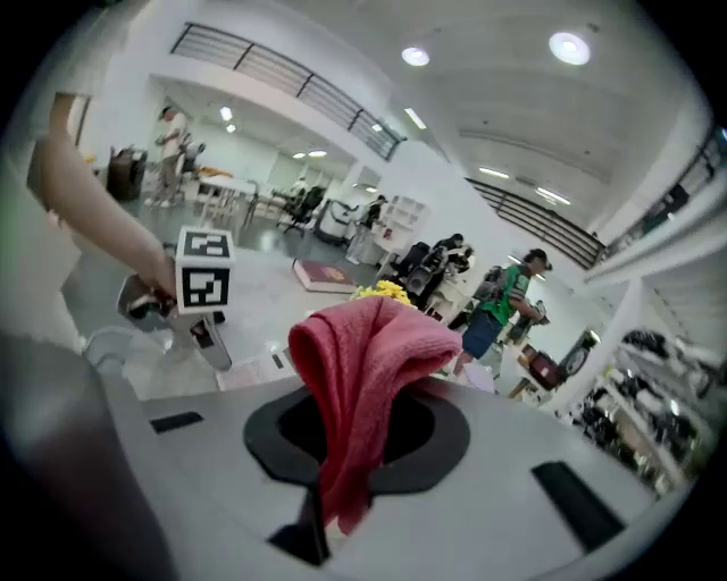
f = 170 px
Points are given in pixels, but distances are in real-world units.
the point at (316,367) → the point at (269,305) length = 0.40 m
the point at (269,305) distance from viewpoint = 0.41 m
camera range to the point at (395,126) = 3.88 m
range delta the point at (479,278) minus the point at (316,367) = 2.75 m
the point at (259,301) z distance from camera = 0.40 m
